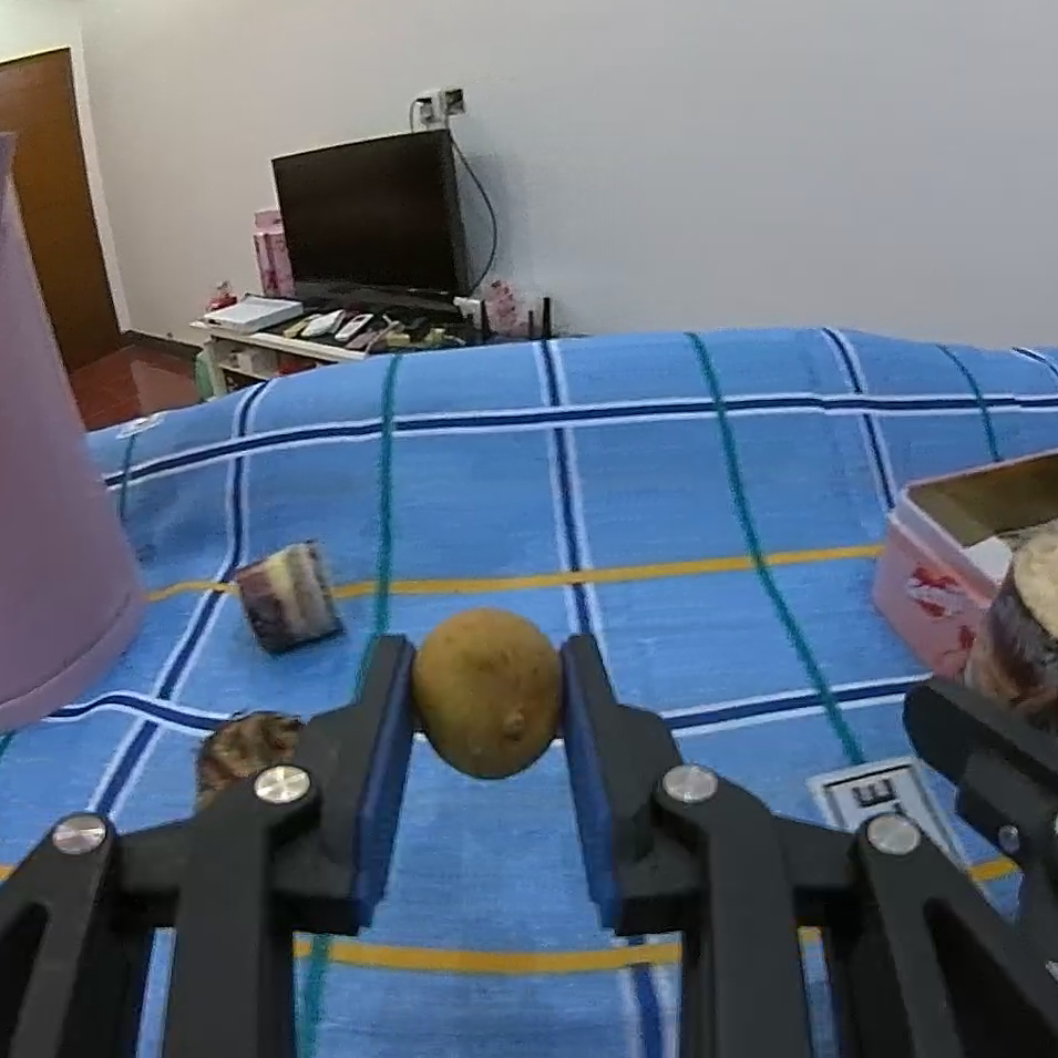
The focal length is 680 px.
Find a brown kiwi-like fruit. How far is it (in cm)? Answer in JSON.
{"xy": [483, 670], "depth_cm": 10.3}
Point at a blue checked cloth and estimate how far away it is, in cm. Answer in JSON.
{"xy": [601, 485], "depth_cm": 29.6}
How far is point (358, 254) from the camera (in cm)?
188.2
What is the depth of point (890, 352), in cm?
31.4
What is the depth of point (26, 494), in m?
0.21
